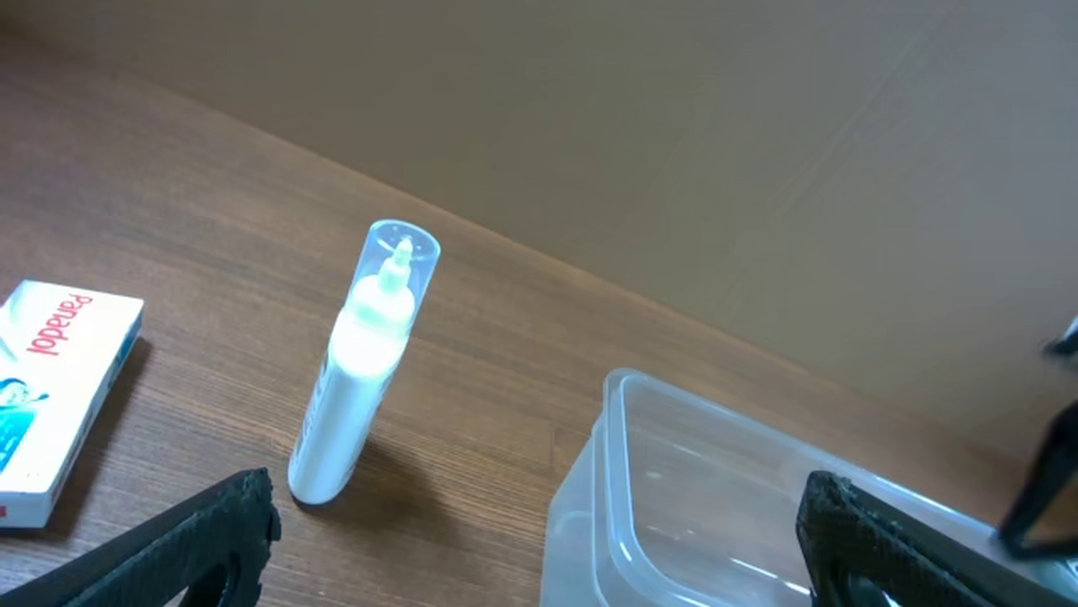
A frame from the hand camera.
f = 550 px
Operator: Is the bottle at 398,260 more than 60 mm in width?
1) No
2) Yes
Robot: 1
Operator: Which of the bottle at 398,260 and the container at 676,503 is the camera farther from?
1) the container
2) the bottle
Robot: 1
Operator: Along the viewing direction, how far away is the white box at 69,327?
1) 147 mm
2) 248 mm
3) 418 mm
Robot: 2
